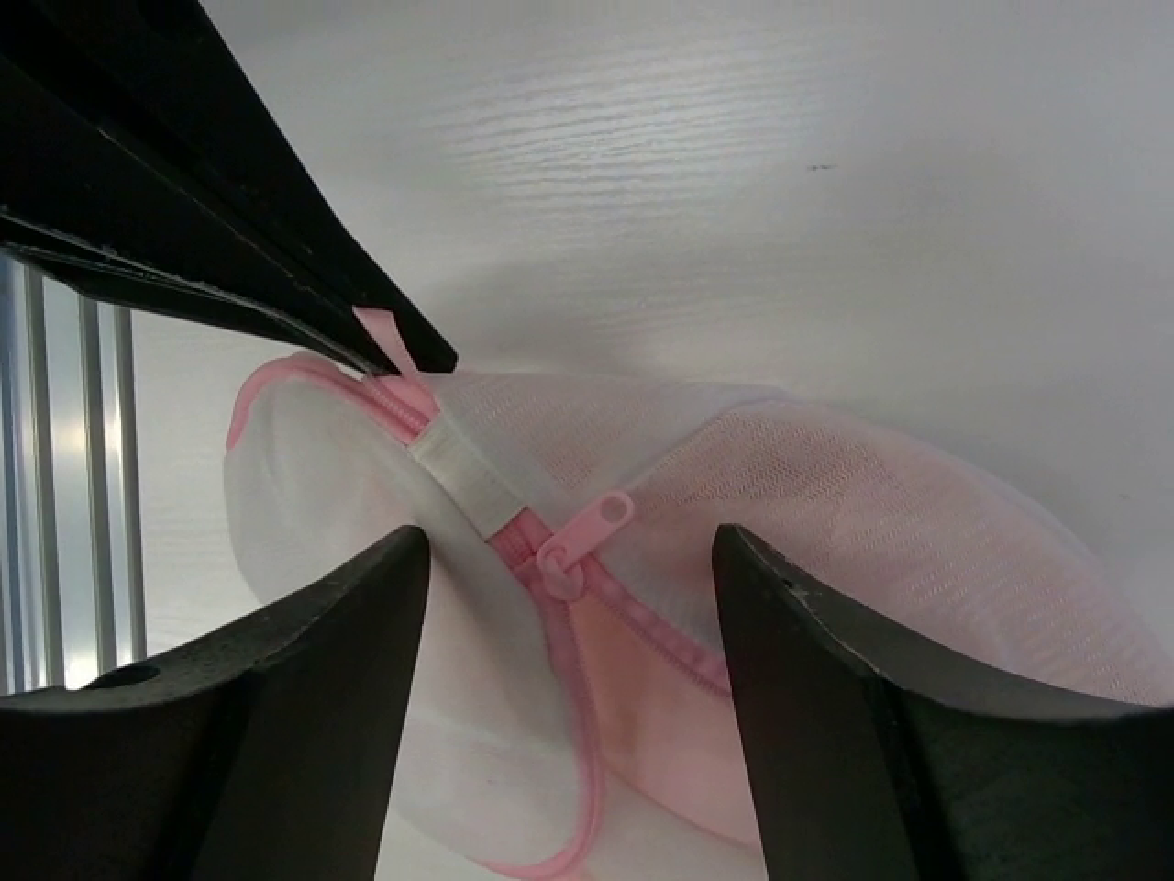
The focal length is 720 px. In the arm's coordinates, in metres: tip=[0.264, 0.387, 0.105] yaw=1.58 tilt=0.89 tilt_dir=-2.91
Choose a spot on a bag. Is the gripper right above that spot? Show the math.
Bag: at (556, 496)
Spot straight below the gripper: (568, 544)
Offset right in the picture ≈ 0.001 m
Offset up in the picture ≈ 0.011 m
Picture right, in the arm's axes = (cos(yaw), sin(yaw)) = (cos(1.58), sin(1.58)) = (-0.009, 1.000)
Picture up, in the arm's axes = (-sin(yaw), cos(yaw)) = (-1.000, -0.009)
Move = offset right * picture right + offset up * picture up = 0.001 * (-0.009, 1.000) + 0.011 * (-1.000, -0.009) = (-0.011, 0.001) m
Target = tip + move = (0.264, 0.387) + (-0.011, 0.001) = (0.253, 0.388) m
Length of the move = sqrt((-0.011)^2 + 0.001^2) = 0.011 m
Lined up (within 0.02 m)? 0.011 < 0.02, so yes
